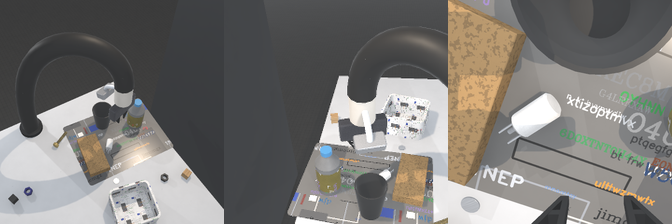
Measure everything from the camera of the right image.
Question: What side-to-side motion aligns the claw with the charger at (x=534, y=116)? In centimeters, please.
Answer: left: 5

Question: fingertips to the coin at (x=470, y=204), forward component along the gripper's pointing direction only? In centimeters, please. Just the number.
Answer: 13

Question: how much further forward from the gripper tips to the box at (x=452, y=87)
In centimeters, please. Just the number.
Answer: 10

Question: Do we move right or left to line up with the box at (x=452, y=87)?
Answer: left

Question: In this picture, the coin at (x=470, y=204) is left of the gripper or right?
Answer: left

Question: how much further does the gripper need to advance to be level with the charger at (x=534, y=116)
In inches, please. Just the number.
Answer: 4

